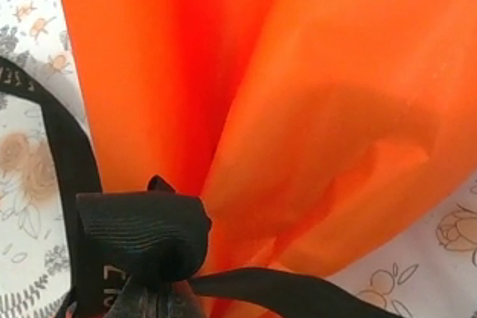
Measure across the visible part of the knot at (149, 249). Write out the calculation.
True span ≈ 2.0 cm
Edge pixels: (138, 193), (157, 285)
Span in pixels = √((157 - 138)² + (285 - 193)²) = 94 px
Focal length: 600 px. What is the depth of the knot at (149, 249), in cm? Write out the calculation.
Depth = focal length · true span / span in pixels = 600 · 2.0 / 94 = 12.8 cm
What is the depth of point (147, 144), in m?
0.196
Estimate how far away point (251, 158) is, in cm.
19.9
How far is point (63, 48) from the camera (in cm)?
40.4
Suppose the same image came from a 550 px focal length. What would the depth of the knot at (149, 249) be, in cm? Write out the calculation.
Depth = focal length · true span / span in pixels = 550 · 2.0 / 94 = 11.7 cm
